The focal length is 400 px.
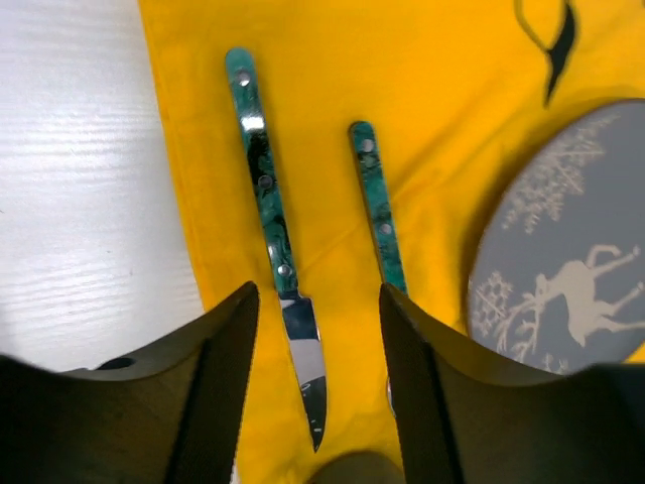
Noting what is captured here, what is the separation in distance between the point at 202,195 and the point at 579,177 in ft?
0.757

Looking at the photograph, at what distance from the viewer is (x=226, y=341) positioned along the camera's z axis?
9.8 centimetres

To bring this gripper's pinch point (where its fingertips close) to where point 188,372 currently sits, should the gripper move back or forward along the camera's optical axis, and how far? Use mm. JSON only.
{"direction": "back", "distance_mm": 77}

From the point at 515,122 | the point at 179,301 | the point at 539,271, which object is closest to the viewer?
the point at 179,301

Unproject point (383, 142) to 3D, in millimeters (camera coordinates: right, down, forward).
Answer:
(30, -51, 202)

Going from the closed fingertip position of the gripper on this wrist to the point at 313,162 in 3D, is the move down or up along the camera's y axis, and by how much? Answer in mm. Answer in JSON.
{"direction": "up", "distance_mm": 57}

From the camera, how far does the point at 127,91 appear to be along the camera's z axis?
0.535 feet

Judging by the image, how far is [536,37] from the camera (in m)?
0.210

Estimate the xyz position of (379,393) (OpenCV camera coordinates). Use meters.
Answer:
(0.036, 0.098, 0.253)

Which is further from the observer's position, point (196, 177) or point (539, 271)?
point (539, 271)

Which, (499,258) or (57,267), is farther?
(499,258)

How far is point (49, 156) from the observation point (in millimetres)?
161

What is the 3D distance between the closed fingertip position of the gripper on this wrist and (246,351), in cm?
3.8

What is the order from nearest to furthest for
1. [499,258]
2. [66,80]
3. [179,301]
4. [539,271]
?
[66,80]
[179,301]
[499,258]
[539,271]

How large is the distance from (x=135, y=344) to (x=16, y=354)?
50 millimetres

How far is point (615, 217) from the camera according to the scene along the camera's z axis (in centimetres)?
27.4

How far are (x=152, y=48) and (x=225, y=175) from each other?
0.058 metres

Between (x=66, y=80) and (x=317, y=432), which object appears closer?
(x=66, y=80)

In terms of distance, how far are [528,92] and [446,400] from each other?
210mm

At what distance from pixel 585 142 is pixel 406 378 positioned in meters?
0.216

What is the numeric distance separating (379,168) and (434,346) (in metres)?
0.131

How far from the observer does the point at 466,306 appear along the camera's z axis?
245 millimetres

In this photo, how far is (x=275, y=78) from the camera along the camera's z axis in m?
0.175

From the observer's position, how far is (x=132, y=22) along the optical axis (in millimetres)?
156

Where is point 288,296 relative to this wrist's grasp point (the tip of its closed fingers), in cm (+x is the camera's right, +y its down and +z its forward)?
(-1.6, 1.1, 5.9)

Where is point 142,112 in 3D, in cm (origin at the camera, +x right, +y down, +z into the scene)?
(-7.8, -5.5, 16.7)

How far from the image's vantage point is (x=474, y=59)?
0.203 metres
